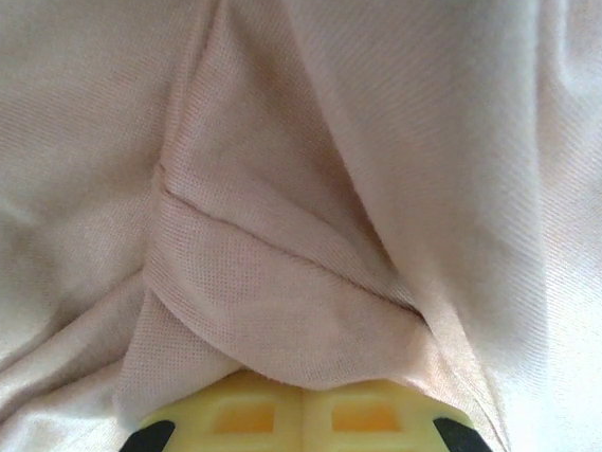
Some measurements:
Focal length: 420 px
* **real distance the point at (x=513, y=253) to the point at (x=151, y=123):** 0.064 m.
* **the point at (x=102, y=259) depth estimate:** 0.078 m.
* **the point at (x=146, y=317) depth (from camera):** 0.074 m.
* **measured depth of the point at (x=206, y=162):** 0.070 m.
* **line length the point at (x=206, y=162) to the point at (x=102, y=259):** 0.029 m.
